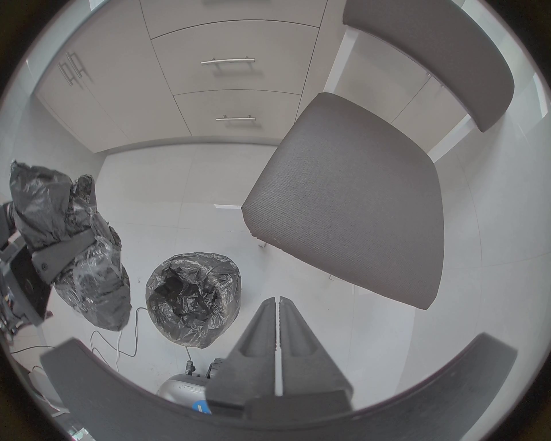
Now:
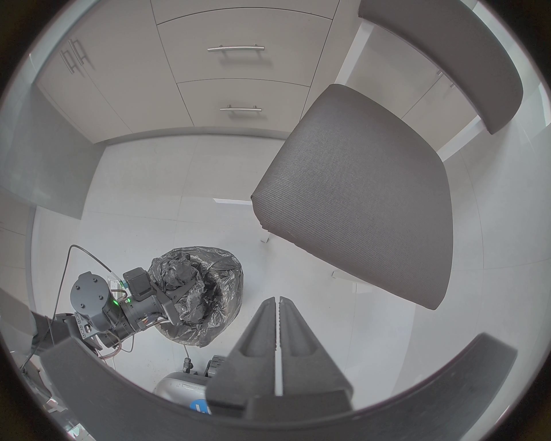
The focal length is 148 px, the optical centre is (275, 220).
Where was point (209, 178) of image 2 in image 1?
[207, 186]
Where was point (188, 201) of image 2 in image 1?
[188, 208]
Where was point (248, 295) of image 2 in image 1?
[247, 298]
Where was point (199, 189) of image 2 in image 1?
[198, 196]
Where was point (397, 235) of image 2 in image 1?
[380, 239]
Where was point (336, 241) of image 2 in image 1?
[318, 246]
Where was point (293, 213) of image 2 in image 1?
[278, 222]
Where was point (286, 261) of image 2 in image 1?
[284, 265]
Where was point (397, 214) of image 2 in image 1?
[381, 219]
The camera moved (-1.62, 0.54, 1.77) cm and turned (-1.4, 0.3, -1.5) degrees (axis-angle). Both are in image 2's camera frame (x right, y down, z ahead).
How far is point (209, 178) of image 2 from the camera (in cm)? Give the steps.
In image 1: (207, 186)
Lens distortion: small
With the camera's turn undone = (207, 186) rotated by (1.4, -0.3, 1.5) degrees = (207, 180)
Disparity in x = 207 - 209 = -2 px, too small to triangulate
Depth ≈ 61.5 cm
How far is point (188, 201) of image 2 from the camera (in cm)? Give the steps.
In image 1: (188, 208)
Lens distortion: too large to triangulate
Depth ≈ 58.3 cm
